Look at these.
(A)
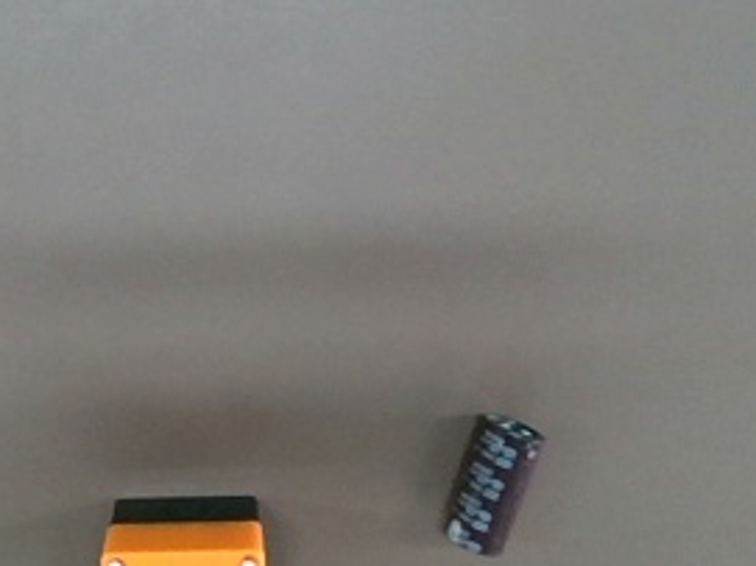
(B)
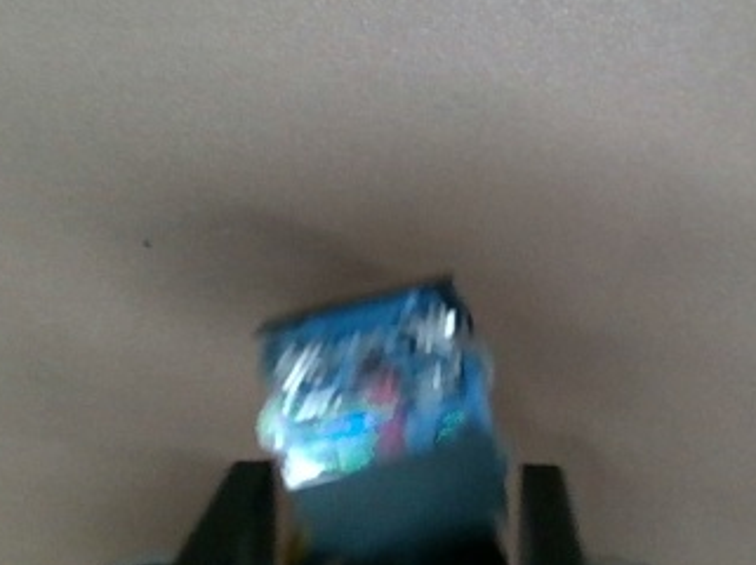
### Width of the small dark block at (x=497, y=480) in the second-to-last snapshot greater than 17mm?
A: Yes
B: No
A

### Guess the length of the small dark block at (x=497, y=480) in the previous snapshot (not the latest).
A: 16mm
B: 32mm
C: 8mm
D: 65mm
D

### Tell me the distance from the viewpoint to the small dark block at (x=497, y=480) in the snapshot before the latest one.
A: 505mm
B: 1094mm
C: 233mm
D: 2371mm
A

